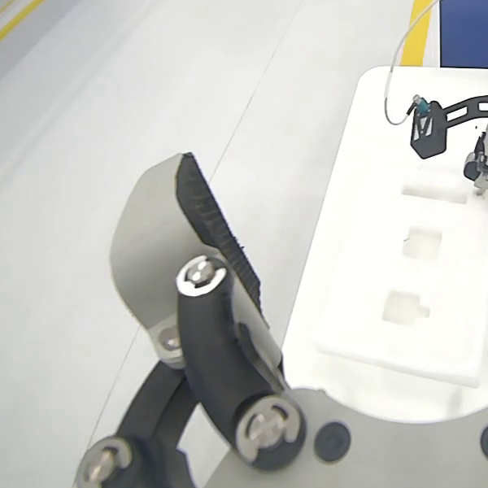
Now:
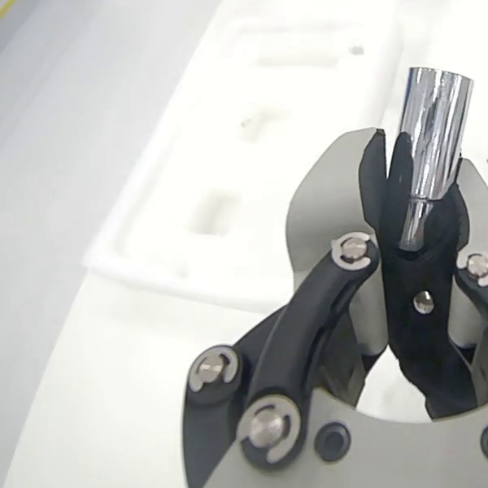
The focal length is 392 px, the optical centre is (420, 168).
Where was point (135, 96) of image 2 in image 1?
[171, 132]
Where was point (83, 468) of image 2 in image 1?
hidden
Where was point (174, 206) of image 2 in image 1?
[365, 300]
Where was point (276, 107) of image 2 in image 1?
[426, 232]
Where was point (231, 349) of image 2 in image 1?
on the gripper
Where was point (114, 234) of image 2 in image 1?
[321, 317]
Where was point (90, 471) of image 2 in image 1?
out of view
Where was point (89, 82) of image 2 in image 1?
[121, 110]
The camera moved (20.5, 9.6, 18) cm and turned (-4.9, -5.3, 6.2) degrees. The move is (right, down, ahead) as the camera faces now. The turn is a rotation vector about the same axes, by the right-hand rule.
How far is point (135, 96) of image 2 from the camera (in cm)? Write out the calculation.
In image 1: (171, 132)
Lens distortion: too large to triangulate
Estimated depth ≈ 144.2 cm
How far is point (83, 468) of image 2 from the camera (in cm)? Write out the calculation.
In image 1: hidden, so can't triangulate
Estimated depth ≈ 25.4 cm
